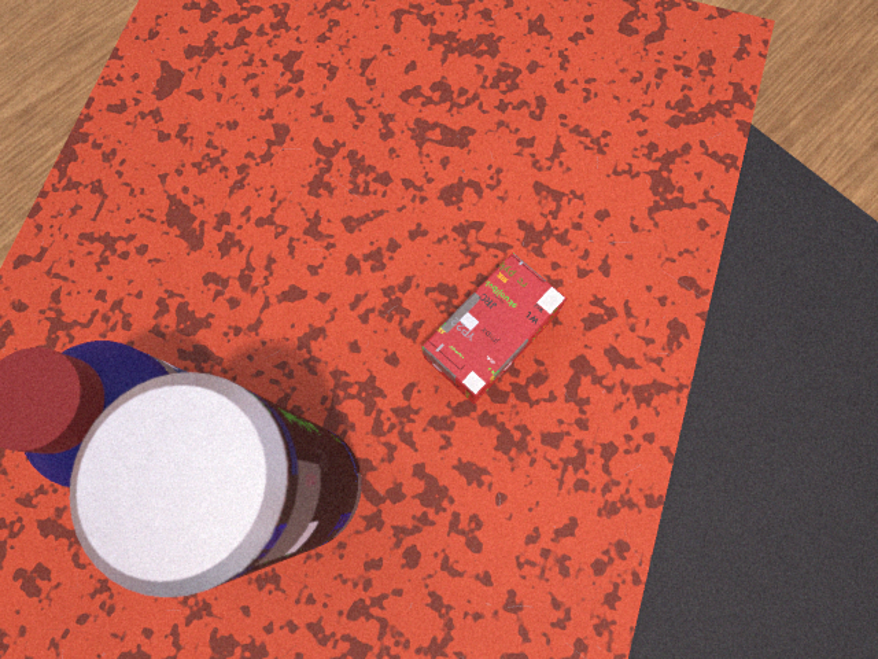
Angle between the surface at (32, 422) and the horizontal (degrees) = 0
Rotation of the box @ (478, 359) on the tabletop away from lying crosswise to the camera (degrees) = 47
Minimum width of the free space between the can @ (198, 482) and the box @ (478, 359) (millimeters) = 51
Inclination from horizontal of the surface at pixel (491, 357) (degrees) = 0
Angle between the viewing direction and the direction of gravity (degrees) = 15
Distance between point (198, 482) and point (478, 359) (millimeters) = 140
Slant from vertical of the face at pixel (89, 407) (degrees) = 0
